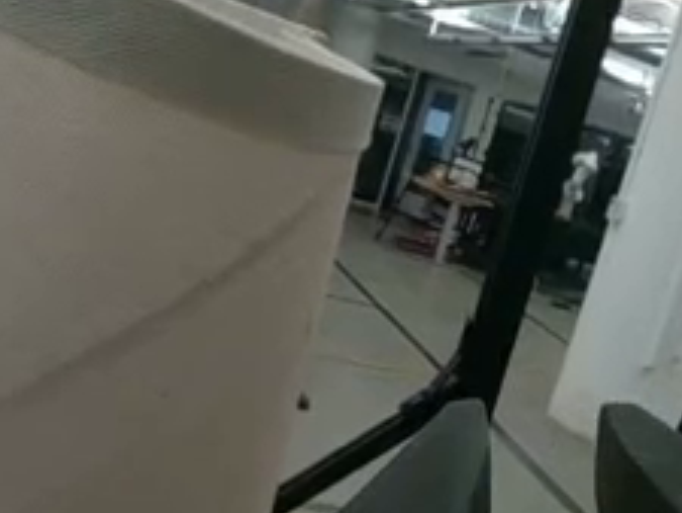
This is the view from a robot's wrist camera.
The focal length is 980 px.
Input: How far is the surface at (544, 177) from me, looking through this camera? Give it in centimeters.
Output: 80.9 cm
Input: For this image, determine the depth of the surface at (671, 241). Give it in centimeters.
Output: 340.8 cm
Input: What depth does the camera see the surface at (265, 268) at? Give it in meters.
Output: 0.197 m
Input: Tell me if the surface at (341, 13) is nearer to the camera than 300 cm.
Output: No
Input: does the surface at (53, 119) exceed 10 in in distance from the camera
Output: No
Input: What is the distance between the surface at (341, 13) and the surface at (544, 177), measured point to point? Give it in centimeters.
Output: 429.6 cm
